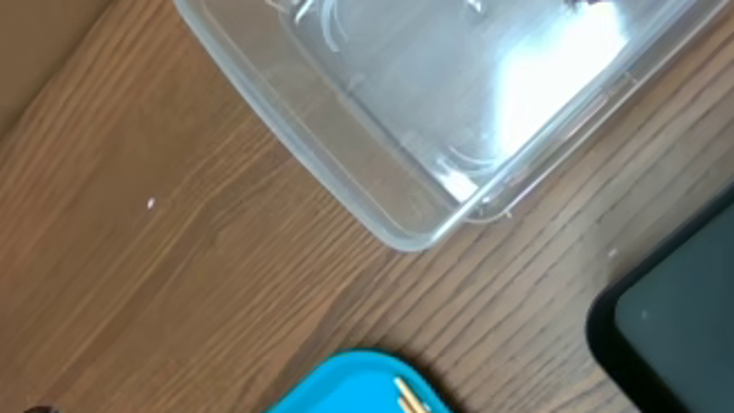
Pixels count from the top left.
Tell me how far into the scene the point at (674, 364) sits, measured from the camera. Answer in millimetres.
370

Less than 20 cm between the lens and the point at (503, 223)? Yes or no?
no

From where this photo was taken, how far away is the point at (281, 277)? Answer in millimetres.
462

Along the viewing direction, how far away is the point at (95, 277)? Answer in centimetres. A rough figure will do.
52

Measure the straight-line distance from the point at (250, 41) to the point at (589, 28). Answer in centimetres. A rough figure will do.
18

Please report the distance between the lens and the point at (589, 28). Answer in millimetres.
377

